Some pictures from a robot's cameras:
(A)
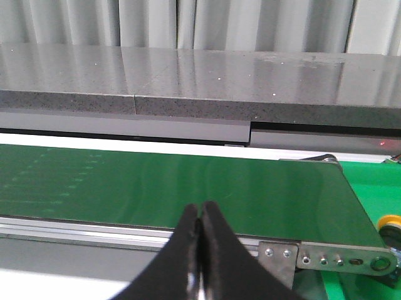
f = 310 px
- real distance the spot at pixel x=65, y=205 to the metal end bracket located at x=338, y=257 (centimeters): 26
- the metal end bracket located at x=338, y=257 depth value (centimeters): 27
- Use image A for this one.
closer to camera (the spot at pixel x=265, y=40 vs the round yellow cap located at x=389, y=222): round yellow cap located at x=389, y=222
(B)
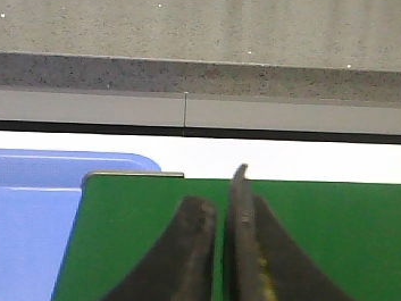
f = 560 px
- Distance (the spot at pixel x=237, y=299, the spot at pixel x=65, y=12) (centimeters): 67
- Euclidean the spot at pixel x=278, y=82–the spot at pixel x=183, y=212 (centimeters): 51
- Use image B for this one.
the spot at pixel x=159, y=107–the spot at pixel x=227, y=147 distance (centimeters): 9
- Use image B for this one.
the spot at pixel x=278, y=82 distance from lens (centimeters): 60
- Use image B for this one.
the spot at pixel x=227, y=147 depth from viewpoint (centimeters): 63
